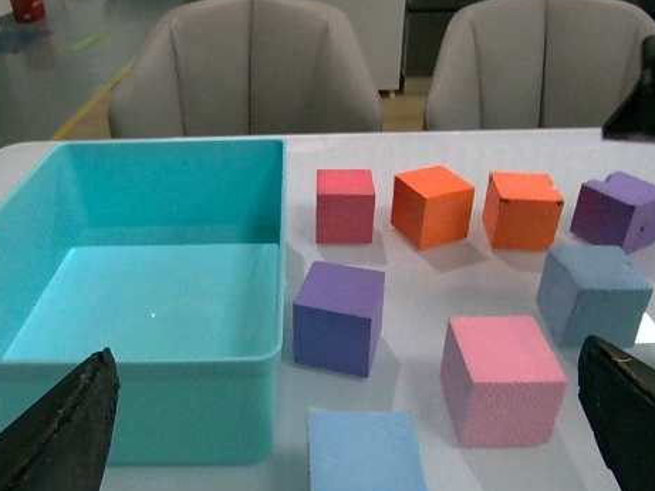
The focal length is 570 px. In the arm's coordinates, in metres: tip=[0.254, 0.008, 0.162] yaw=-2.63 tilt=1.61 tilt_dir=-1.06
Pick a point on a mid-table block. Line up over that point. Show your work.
Mid-table block: at (593, 289)
Where the gripper would land: below the image
Offset right in the image ≈ 0.232 m
Offset up in the image ≈ 0.271 m
Image right, in the arm's axes = (cos(yaw), sin(yaw)) = (cos(-2.63), sin(-2.63)) = (-0.872, -0.490)
Image up, in the arm's axes = (-sin(yaw), cos(yaw)) = (0.490, -0.872)
Move = offset right × image right + offset up × image up = 0.232 × (-0.872, -0.490) + 0.271 × (0.490, -0.872) = (-0.070, -0.350) m
New position = tip + move = (0.254, 0.008) + (-0.070, -0.350) = (0.184, -0.342) m
Distance to move = √((-0.070)² + (-0.350)²) = 0.357 m
Lined up before moving (within 0.02 m)? 0.357 ≥ 0.02, so no
